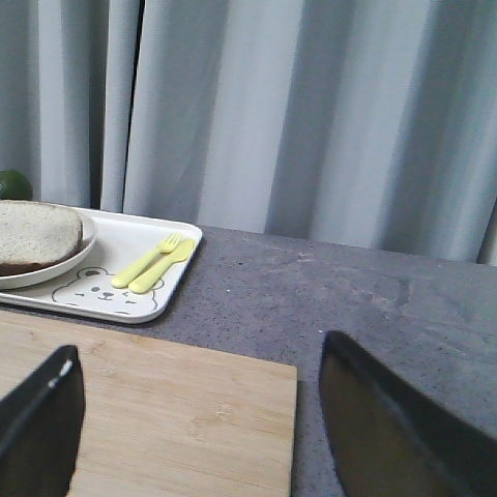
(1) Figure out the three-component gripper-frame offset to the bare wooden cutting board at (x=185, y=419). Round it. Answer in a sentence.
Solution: Getting the fingertips onto the bare wooden cutting board requires moving 1 centimetre left, 19 centimetres down and 20 centimetres forward.
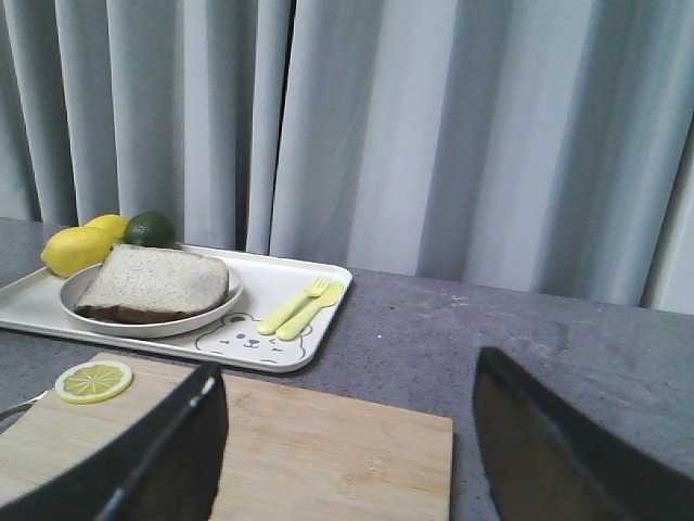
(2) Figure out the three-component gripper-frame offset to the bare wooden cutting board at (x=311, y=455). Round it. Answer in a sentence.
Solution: Getting the fingertips onto the bare wooden cutting board requires moving 3 centimetres left, 21 centimetres down and 21 centimetres forward.
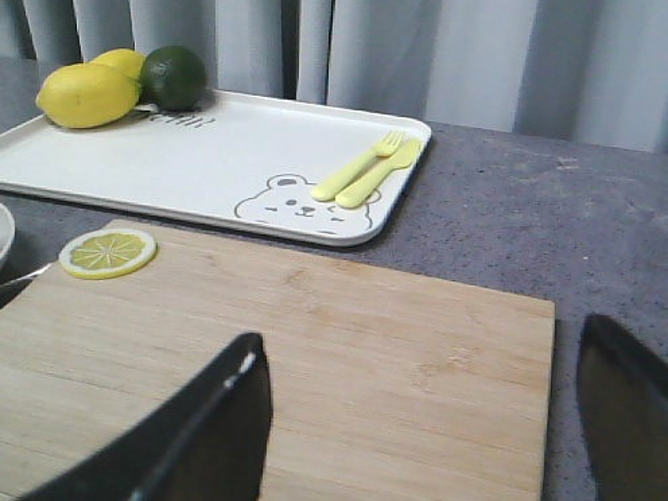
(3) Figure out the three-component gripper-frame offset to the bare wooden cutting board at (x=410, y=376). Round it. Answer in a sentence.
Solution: Getting the fingertips onto the bare wooden cutting board requires moving 1 centimetre left, 15 centimetres down and 21 centimetres forward.
